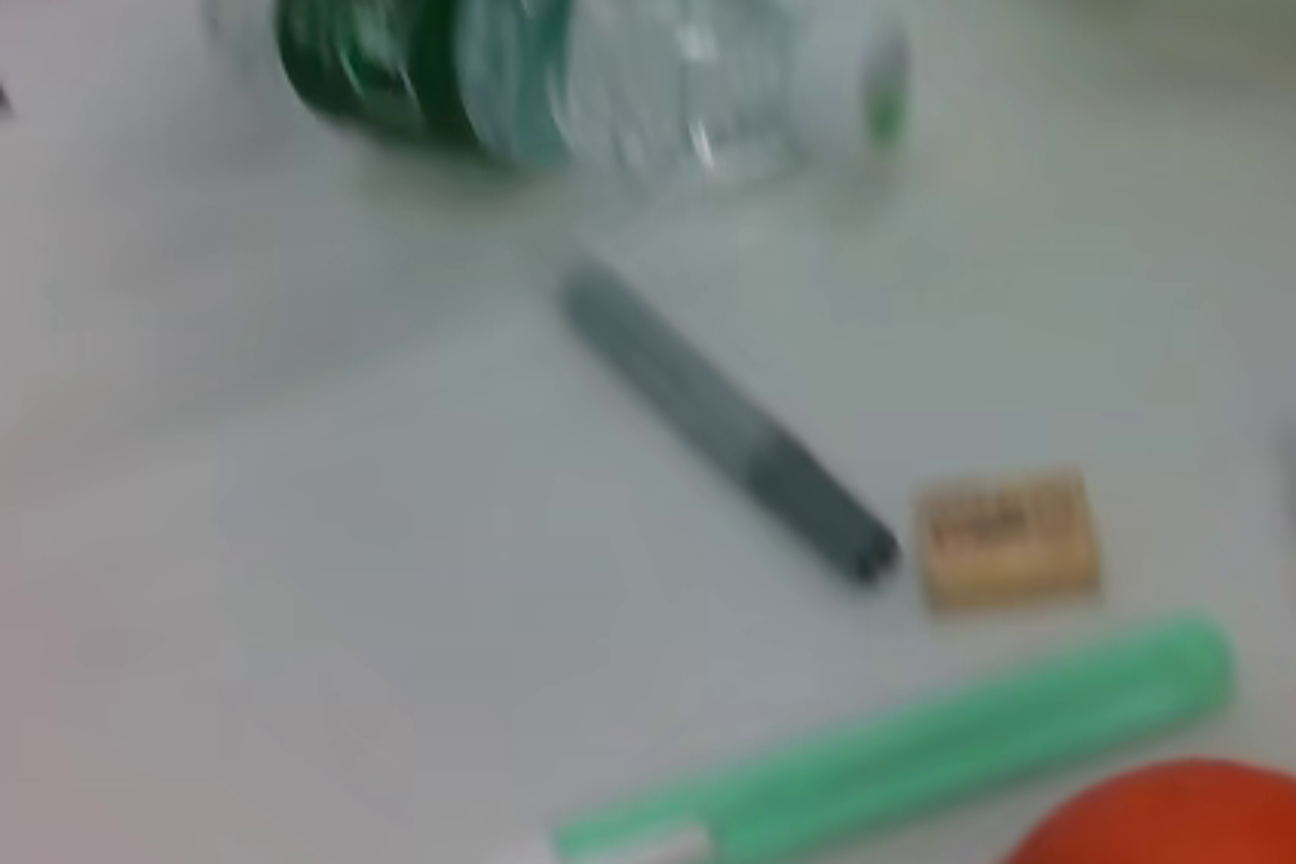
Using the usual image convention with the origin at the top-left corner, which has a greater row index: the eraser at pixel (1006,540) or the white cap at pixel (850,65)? the eraser
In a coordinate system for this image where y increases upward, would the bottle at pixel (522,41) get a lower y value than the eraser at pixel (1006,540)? no
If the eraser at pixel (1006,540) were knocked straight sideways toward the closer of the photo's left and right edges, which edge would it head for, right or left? right
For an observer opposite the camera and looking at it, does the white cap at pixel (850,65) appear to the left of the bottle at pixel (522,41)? yes
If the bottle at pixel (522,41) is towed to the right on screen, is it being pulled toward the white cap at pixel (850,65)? yes
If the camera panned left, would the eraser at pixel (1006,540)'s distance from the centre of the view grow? yes
